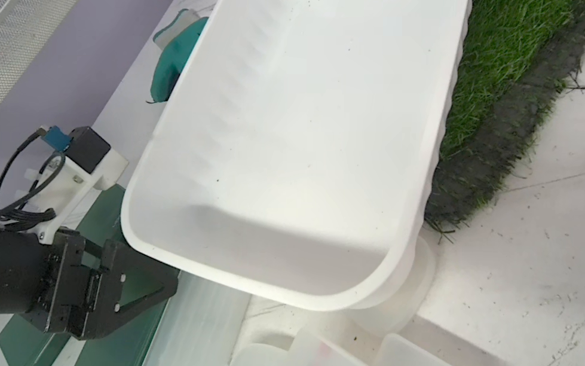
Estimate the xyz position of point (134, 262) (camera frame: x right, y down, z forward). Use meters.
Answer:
(-0.125, 0.059, 0.331)

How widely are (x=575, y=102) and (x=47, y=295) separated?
0.415 metres

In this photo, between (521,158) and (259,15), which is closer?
(521,158)

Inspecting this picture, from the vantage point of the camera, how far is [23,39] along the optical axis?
0.460m

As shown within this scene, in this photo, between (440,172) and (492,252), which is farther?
(440,172)

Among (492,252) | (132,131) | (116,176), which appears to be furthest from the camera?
(132,131)

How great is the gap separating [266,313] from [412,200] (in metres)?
0.174

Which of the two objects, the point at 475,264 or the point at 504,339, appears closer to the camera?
the point at 504,339

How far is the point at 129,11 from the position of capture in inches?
26.76

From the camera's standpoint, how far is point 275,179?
371 millimetres

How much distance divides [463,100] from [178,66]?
14.57 inches

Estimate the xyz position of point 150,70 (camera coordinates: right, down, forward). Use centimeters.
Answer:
(-20.9, -15.7, 61.6)

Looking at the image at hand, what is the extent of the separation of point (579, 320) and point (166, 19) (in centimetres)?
65.9

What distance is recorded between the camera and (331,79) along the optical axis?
0.387m

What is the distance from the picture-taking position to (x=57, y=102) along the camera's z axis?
63.2 cm

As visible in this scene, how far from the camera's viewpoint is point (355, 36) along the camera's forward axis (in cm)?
39.4

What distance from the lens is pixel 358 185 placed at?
1.066 ft

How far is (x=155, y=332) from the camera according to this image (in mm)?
384

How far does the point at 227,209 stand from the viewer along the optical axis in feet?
1.260

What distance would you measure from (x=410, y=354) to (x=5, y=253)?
0.284m

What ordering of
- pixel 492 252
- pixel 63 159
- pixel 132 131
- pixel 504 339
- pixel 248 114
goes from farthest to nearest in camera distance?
pixel 132 131
pixel 248 114
pixel 63 159
pixel 492 252
pixel 504 339

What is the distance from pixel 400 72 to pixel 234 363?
266 millimetres

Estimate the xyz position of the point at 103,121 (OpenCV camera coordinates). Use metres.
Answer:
(-0.278, -0.086, 0.617)
